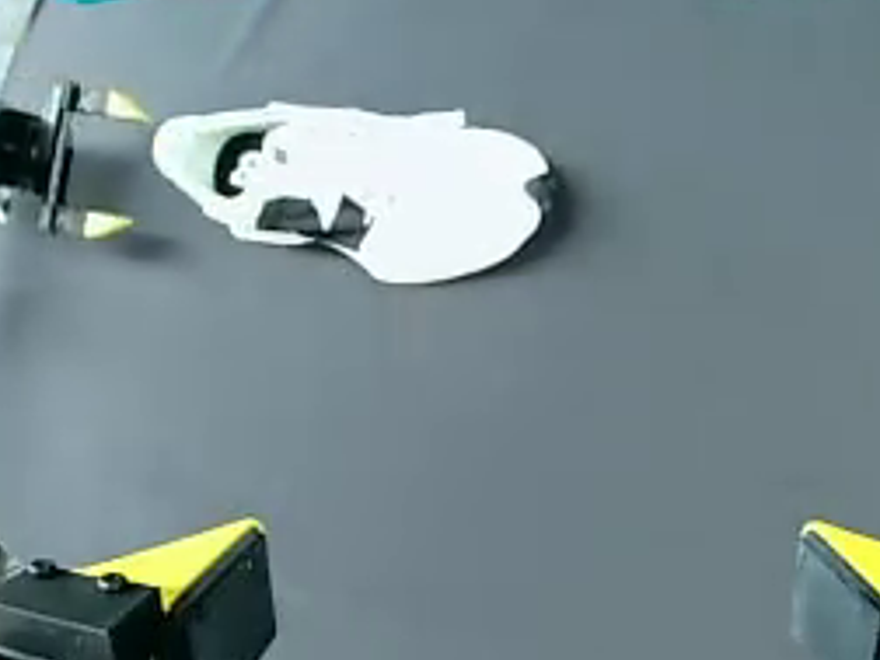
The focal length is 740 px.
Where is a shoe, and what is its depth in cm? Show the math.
Location: (361, 190)
Edge pixels: (345, 257), (353, 111)
Apparent size = sqrt((353 - 345)^2 + (257 - 111)^2) = 146 px
True size: about 10.1 cm
Distance = focal length * true size / apparent size = 740 * 10.1 / 146 = 51.2 cm
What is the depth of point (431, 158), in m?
0.46
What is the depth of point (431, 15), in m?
0.57
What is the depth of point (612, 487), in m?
0.45
